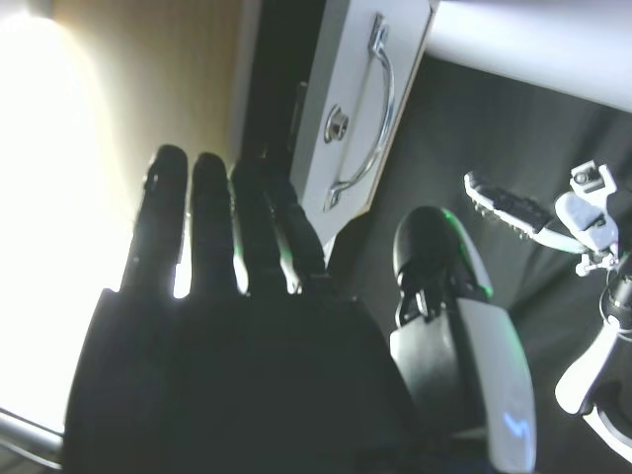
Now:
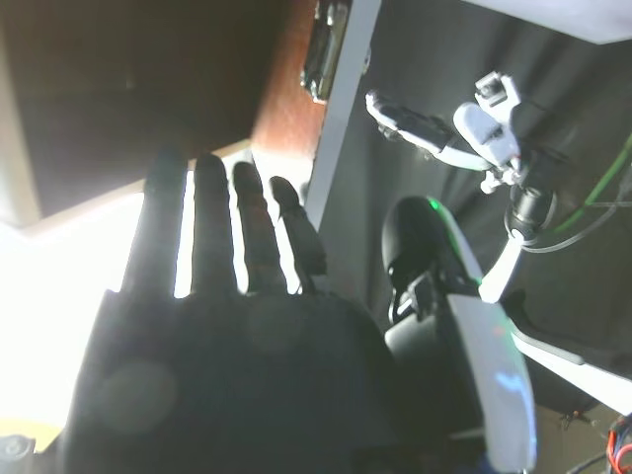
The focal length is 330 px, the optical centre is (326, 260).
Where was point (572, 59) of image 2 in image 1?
out of view
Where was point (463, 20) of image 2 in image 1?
[553, 112]
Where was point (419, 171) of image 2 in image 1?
[498, 248]
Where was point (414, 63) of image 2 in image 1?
[501, 148]
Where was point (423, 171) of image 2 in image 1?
[503, 248]
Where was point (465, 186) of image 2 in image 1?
[548, 267]
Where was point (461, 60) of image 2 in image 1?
[550, 148]
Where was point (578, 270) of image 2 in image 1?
out of view
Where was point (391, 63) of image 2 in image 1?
[478, 147]
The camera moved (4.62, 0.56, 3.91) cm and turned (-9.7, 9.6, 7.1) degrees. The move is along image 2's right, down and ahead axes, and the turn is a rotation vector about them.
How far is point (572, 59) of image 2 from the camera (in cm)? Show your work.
Same point in image 1: out of view, so can't triangulate
Depth ≈ 71.1 cm
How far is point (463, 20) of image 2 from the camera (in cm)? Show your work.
Same point in image 1: (553, 112)
Lens distortion: too large to triangulate
Depth ≈ 73.7 cm
